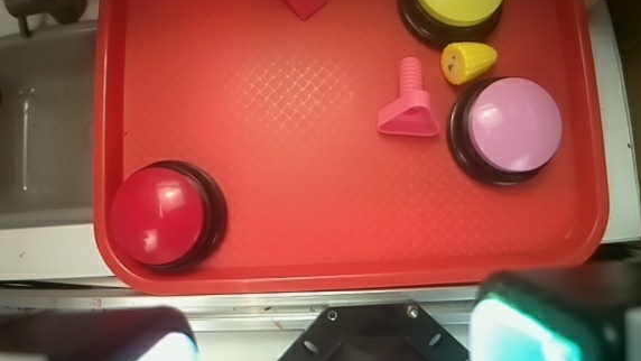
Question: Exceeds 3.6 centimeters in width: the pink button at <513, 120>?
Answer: Yes.

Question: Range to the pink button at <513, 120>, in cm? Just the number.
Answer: 26.7

